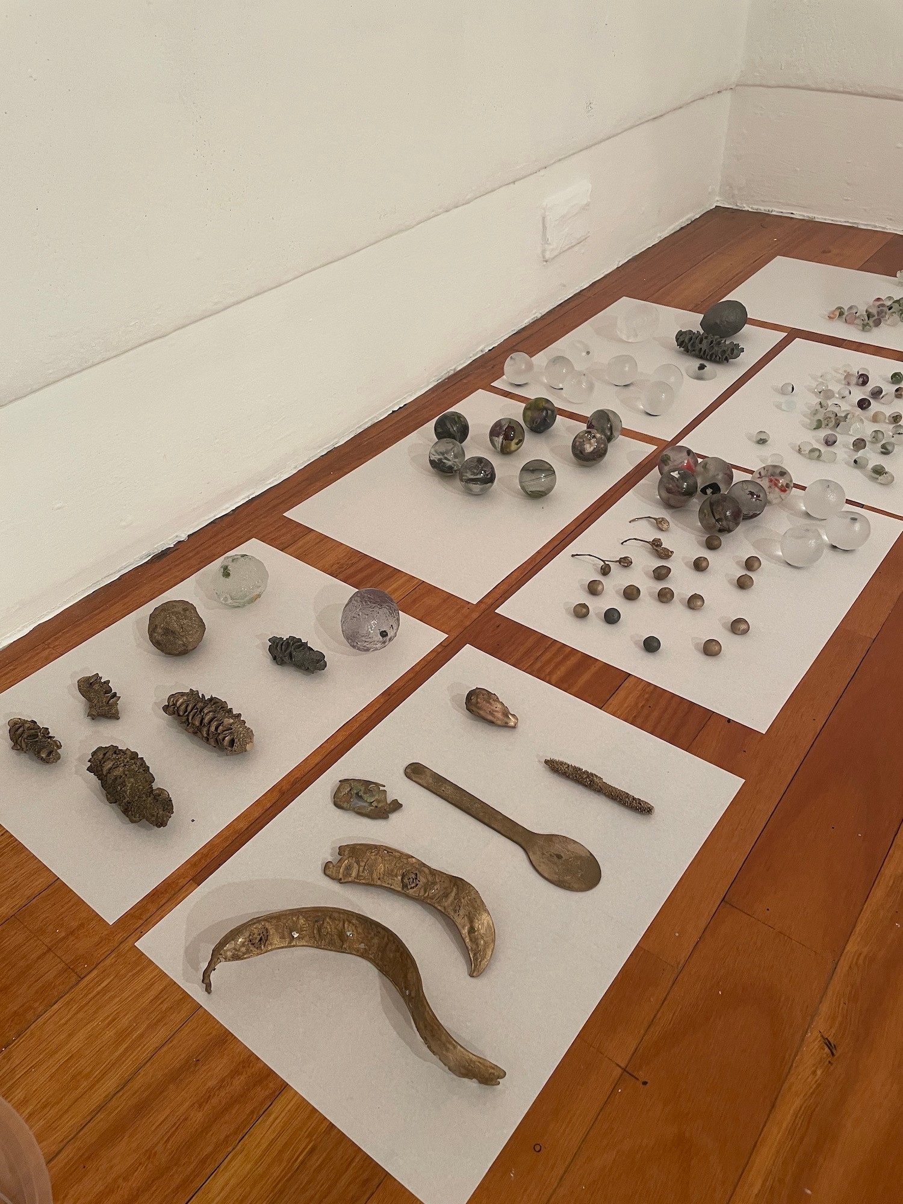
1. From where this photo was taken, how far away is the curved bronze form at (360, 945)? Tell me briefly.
About 774 millimetres.
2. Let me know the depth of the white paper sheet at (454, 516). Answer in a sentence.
The camera is 1112 millimetres from the white paper sheet at (454, 516).
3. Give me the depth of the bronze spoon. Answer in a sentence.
That's 820 millimetres.
